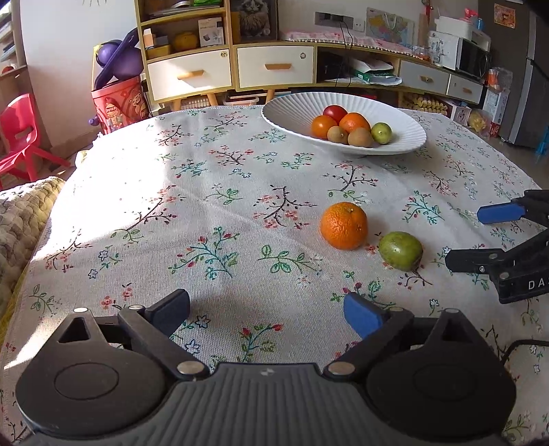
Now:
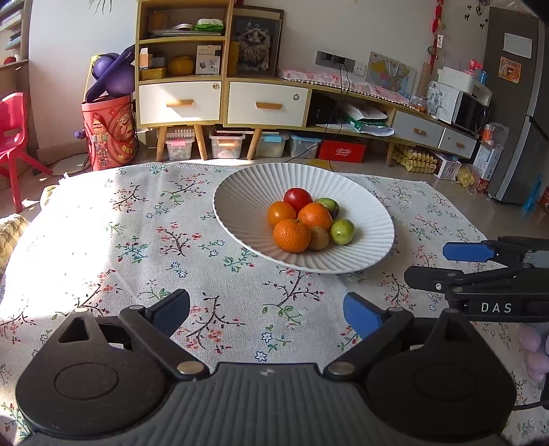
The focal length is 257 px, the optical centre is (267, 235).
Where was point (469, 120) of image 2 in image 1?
[472, 66]
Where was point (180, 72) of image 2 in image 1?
[185, 47]
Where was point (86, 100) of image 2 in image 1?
[95, 88]
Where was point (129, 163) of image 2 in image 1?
hidden
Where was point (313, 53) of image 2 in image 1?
[311, 14]
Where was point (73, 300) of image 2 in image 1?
[133, 215]
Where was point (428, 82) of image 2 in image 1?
[427, 32]
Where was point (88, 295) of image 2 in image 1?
[150, 208]
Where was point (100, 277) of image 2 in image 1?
[161, 192]
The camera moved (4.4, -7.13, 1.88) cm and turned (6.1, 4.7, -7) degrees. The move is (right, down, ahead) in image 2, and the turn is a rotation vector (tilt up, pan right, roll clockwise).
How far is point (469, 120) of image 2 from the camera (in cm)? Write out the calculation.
Match in image 1: (472, 66)
Lens distortion: too large to triangulate
Depth by eye ≈ 121.9 cm
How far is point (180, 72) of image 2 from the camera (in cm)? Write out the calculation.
Match in image 1: (185, 47)
Lens distortion: too large to triangulate
Depth by eye ≈ 92.7 cm
